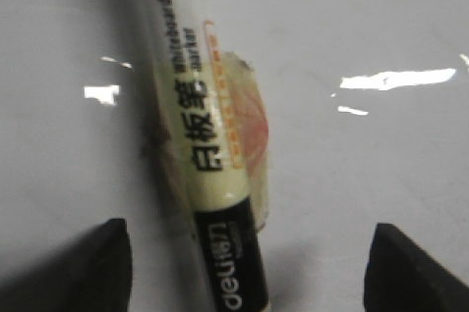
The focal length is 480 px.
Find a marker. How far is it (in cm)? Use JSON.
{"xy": [192, 85], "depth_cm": 10.3}
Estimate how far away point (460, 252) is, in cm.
17.5
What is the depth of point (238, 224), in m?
0.111
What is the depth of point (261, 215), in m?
0.125
